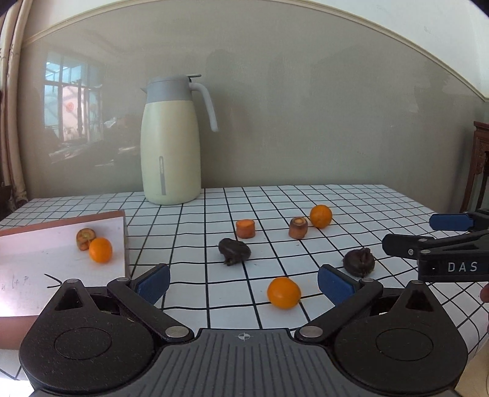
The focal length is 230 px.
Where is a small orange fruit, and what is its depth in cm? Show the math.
Location: (282, 293)
Edges: (275, 306), (292, 280)
Size in the image = sqrt((292 - 275)^2 + (306 - 280)^2) = 31 px
Real size ≈ 3.0 cm
Distance from the camera = focal length * real size / size in the image = 230 * 3.0 / 31 = 22.3 cm
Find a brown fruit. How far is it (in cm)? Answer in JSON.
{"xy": [85, 236], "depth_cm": 27.8}
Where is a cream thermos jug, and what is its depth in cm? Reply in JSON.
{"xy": [170, 145], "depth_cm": 41.8}
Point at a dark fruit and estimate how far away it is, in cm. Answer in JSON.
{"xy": [359, 262], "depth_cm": 24.8}
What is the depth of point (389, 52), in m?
0.515
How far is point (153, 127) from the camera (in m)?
0.403
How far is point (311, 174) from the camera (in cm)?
63.0
